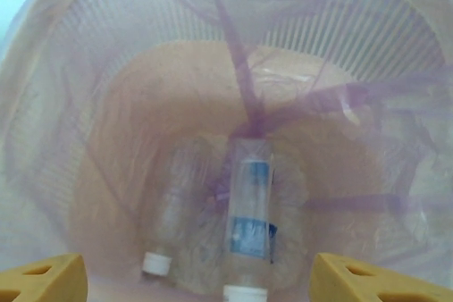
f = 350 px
> Determine whether the gripper is lined up with the bin at (74, 109) to a tolerance of 4 centimetres.
no
